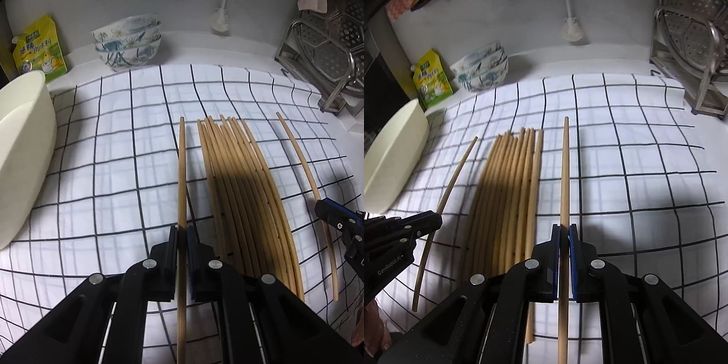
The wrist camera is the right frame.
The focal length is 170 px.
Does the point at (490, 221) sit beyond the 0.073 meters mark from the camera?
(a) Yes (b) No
(a) Yes
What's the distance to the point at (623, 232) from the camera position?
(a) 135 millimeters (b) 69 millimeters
(a) 135 millimeters
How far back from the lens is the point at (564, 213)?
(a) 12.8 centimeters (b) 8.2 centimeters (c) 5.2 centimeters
(a) 12.8 centimeters
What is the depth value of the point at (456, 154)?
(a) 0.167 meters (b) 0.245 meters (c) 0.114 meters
(b) 0.245 meters
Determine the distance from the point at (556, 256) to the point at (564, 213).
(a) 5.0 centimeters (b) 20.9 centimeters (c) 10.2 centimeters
(a) 5.0 centimeters
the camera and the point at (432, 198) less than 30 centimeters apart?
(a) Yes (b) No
(a) Yes
